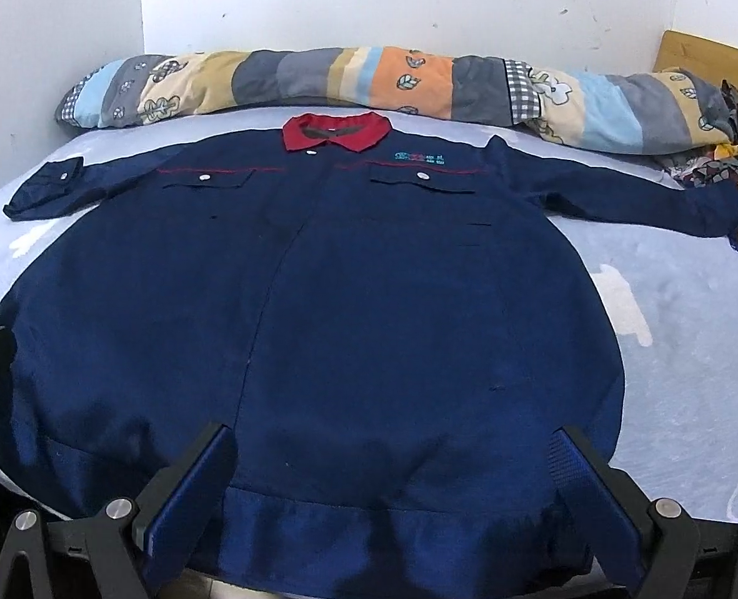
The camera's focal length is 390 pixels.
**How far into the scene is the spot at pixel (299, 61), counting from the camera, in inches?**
27.2in.

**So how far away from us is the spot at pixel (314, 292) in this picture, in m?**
0.287m.

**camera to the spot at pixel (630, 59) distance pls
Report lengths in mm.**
927mm.

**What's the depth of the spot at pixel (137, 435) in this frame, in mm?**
197mm.

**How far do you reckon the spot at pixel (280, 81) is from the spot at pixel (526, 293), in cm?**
69.3cm.

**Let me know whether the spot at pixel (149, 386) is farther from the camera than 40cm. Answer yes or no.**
No.

